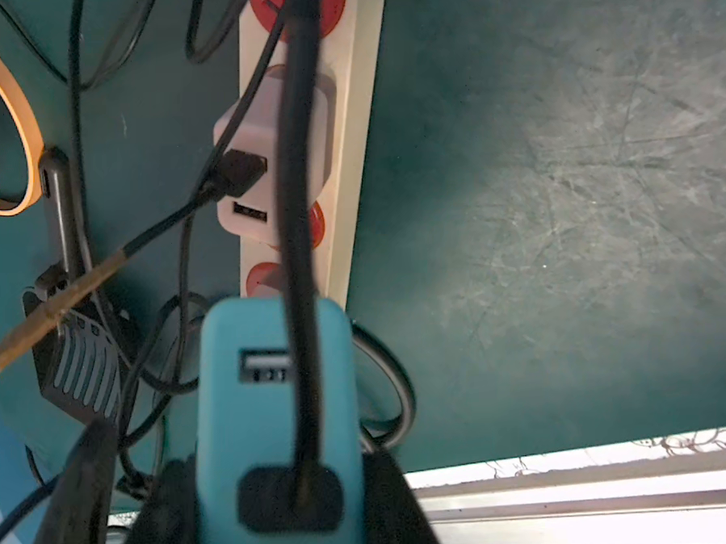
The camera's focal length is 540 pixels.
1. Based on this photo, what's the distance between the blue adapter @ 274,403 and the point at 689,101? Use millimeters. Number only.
166
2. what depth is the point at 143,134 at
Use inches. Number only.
10.8
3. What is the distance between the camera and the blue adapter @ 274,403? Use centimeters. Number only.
8.8
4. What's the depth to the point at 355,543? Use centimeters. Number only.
8.6
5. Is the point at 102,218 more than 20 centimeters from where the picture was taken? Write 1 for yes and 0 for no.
1
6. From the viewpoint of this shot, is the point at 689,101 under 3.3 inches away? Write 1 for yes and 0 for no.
0
